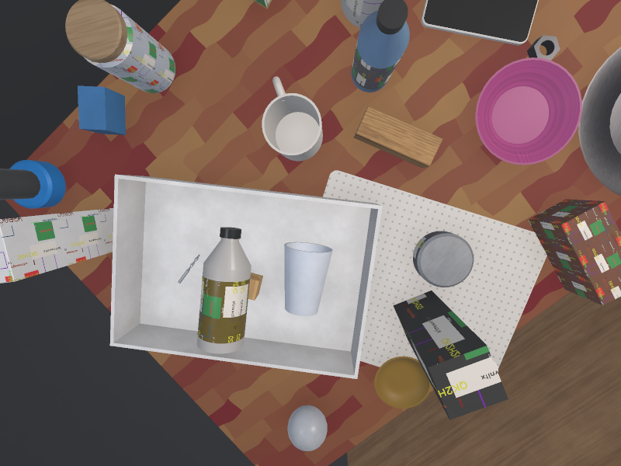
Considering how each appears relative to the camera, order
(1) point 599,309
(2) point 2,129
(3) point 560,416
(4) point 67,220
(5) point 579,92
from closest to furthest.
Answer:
(4) point 67,220, (5) point 579,92, (2) point 2,129, (3) point 560,416, (1) point 599,309

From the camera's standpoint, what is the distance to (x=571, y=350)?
2.323ft

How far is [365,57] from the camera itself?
1.287 ft

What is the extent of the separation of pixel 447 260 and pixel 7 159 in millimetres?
779

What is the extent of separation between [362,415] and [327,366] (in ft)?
0.504

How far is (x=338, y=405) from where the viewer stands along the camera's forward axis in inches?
22.90

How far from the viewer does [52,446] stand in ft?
4.601

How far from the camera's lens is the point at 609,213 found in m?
0.441

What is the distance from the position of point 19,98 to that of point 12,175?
5.15 inches

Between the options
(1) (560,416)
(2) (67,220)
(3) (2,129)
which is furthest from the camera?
(1) (560,416)

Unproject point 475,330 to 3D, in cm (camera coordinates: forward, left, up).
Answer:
(54.8, -27.5, -16.2)

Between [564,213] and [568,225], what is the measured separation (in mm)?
35

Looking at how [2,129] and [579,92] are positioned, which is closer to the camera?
[579,92]

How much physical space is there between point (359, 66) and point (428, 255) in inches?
11.28

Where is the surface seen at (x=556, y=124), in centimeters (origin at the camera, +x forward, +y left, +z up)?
(49.0, -36.7, 16.1)

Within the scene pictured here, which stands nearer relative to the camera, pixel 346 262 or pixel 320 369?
pixel 320 369

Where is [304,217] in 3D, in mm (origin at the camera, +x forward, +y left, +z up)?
(534, 9, 26)

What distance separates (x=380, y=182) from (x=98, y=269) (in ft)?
1.644

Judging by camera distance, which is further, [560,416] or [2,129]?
[560,416]

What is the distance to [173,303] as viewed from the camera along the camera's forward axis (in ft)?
1.856

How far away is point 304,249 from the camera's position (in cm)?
53.6

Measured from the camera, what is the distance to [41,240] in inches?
15.45

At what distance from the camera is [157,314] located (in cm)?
57.0
